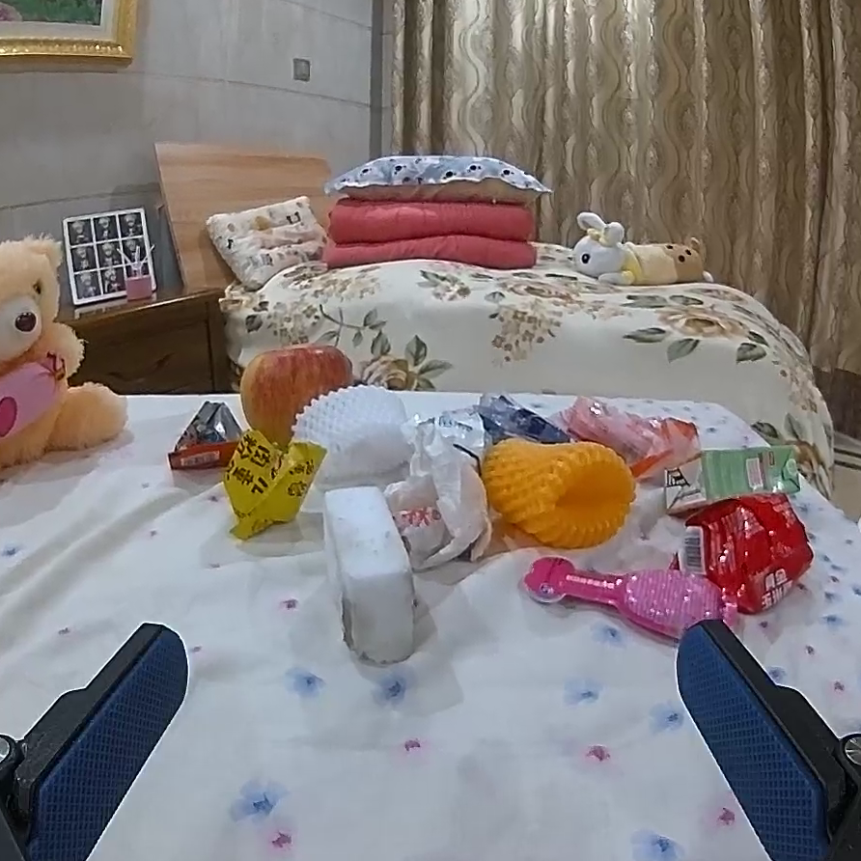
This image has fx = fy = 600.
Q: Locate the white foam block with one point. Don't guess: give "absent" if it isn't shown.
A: (371, 584)
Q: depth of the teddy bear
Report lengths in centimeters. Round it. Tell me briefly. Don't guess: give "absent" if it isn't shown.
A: Maybe 38 centimetres.
